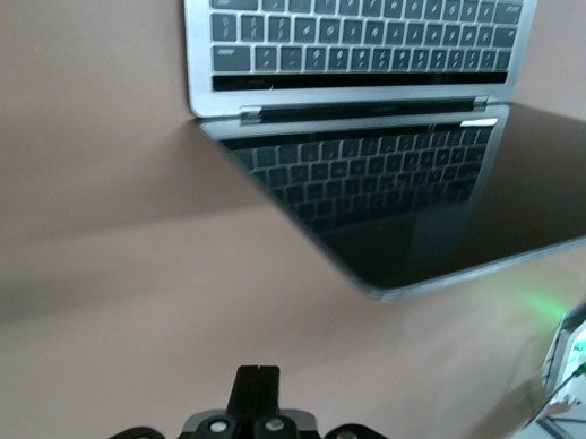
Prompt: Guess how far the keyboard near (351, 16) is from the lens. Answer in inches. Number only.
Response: 12.3

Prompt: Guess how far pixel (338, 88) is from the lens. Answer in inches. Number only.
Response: 13.0

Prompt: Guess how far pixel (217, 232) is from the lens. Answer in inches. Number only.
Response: 13.3

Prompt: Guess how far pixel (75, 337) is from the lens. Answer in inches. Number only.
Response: 12.5

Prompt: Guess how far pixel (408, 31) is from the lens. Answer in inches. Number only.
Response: 13.3

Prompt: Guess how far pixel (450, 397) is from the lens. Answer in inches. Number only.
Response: 24.2

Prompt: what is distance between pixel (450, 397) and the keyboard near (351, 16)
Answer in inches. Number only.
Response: 20.9

